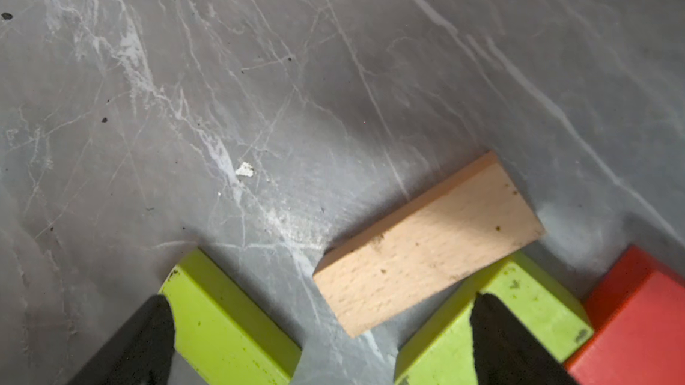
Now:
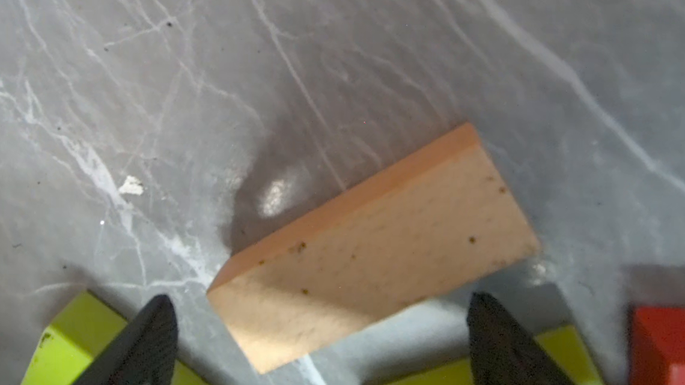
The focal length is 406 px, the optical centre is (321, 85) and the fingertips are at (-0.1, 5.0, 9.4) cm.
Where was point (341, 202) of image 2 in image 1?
[409, 205]
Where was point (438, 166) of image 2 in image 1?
[472, 178]
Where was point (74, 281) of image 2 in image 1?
[188, 240]
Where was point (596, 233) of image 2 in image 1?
[578, 228]
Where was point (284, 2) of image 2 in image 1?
[370, 51]
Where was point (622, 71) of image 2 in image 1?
[595, 114]
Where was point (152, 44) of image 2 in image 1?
[275, 71]
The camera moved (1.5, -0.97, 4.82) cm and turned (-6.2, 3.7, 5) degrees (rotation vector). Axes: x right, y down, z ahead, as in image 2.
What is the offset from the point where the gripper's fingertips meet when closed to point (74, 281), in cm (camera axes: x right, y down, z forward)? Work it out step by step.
Same point in image 1: (188, 240)
Lens distortion: small
Without the rotation = (188, 240) rotated by (6.2, -3.7, -5) degrees = (176, 206)
Shift in x = 176 - 74 = 102 px
Pixels from centre = 176 - 321 = -145 px
Depth = (focal length * move right - pixels from centre * move ahead) / shift = (406 * 1.5 - (-145) * 4.82) / 102 = (609 - (-698.9)) / 102 = 1307.9 / 102 = 12.8 cm
Right of the camera: about -7.8 cm
Down from the camera: about 5.8 cm
Offset = (right, down, depth) - fingertips = (-7.8, 5.8, 12.8) - (-0.1, 5.0, 9.4) = (-7.7, 0.8, 3.4) cm
Between the fingers? no
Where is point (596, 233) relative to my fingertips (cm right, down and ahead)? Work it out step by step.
Same point in image 1: (578, 228)
Lens distortion: small
Without the rotation = (578, 228) rotated by (6.2, -3.7, -5) degrees = (545, 156)
Shift in y = 156 - 233 = -77 px
Pixels from centre = 156 - 85 = 71 px
Depth = (focal length * move down - pixels from centre * move ahead) / shift = (406 * (-0.97) - 71 * 4.82) / (-77) = (-393.82 - 342.22) / (-77) = -736.04 / (-77) = 9.6 cm
Right of the camera: about 6.5 cm
Down from the camera: about 3.3 cm
Offset = (right, down, depth) - fingertips = (6.5, 3.3, 9.6) - (-0.1, 5.0, 9.4) = (6.6, -1.7, 0.2) cm
Between the fingers? no
